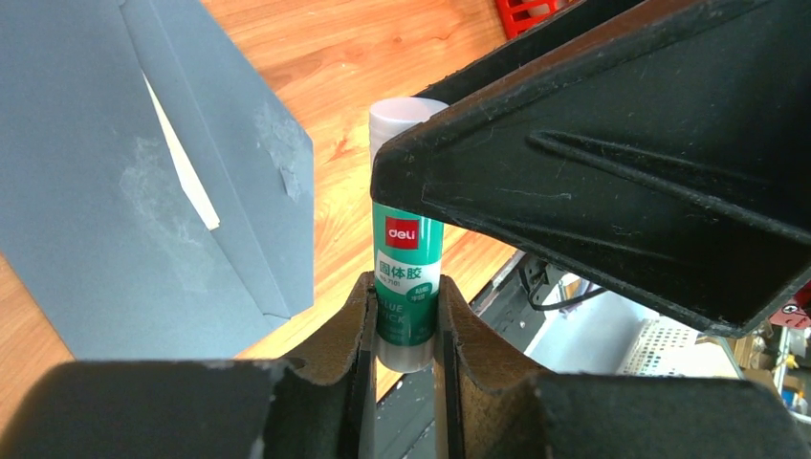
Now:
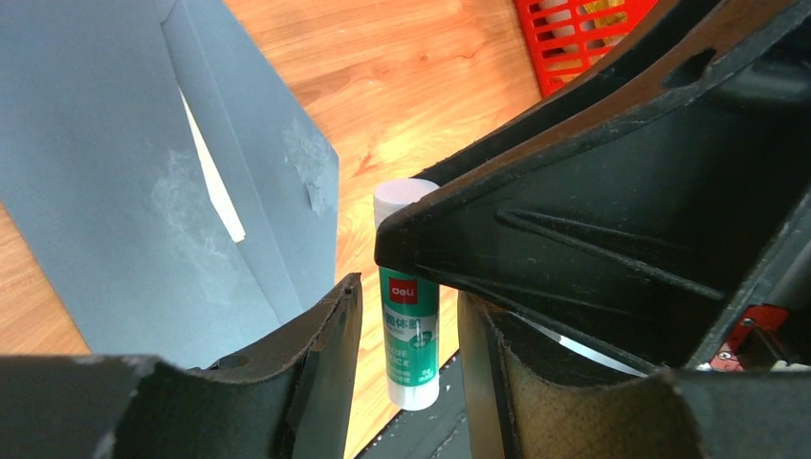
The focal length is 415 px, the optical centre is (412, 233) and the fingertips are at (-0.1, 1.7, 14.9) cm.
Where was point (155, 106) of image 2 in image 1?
[118, 92]
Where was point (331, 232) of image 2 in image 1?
[308, 218]
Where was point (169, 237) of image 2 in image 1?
[140, 226]
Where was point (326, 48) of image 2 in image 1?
[296, 31]
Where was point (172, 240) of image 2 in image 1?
[143, 229]
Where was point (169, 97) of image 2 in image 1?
[133, 82]
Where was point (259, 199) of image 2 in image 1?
[233, 185]
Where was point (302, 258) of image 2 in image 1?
[280, 244]
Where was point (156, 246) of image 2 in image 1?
[127, 235]
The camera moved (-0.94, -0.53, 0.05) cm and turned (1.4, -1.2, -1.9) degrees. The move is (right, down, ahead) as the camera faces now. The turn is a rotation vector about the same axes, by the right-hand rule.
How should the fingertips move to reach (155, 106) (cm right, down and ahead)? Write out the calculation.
Same point in image 1: (118, 92)
Lens distortion: small
Corrected for the turn = (118, 92) rotated by (-1.4, 1.2, 1.9) degrees = (138, 96)
Shift in x = 138 - 155 = -17 px
Pixels from centre = 138 - 412 = -274 px
Depth = (focal length * move right - pixels from centre * move ahead) / shift = (415 * (-0.94) - (-274) * 0.05) / (-17) = (-390.1 - (-13.7)) / (-17) = -376.4 / (-17) = 22.1 cm
Right of the camera ≈ -13.9 cm
Down from the camera ≈ -6.8 cm
Offset = (right, down, depth) - fingertips = (-13.9, -6.8, 22.1) - (-0.1, 1.7, 14.9) = (-13.8, -8.5, 7.2) cm
Is that point where the fingertips would close? no
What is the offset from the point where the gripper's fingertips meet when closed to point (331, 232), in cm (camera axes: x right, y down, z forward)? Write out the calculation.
Same point in image 1: (308, 218)
Lens distortion: small
Corrected for the turn = (308, 218) rotated by (-1.4, 1.2, 1.9) degrees = (318, 225)
Shift in x = 318 - 331 = -13 px
Pixels from centre = 318 - 412 = -94 px
Depth = (focal length * move right - pixels from centre * move ahead) / shift = (415 * (-0.94) - (-94) * 0.05) / (-13) = (-390.1 - (-4.7)) / (-13) = -385.4 / (-13) = 29.6 cm
Right of the camera = (x - centre x) * depth / focal length = (331 - 412) * 29.6 / 415 = -5.8 cm
Down from the camera = (y - centre y) * depth / focal length = (232 - 233) * 29.6 / 415 = -0.1 cm
Offset = (right, down, depth) - fingertips = (-5.8, -0.1, 29.6) - (-0.1, 1.7, 14.9) = (-5.7, -1.8, 14.7) cm
Is that point where the fingertips would close? no
